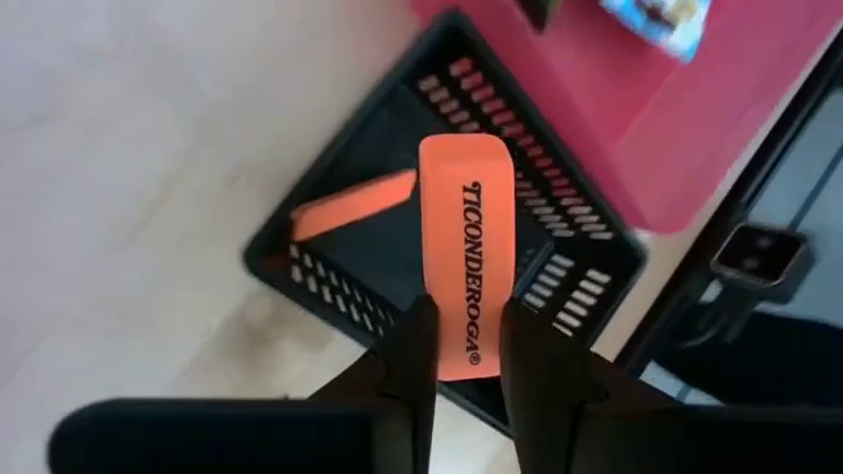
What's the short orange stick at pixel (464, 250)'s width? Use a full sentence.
Side to side, the width of the short orange stick at pixel (464, 250) is about 0.021 metres.
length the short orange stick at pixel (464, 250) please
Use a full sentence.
The longest measurement of the short orange stick at pixel (464, 250) is around 0.057 metres.
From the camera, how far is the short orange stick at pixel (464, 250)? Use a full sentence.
The depth of the short orange stick at pixel (464, 250) is 0.096 metres.
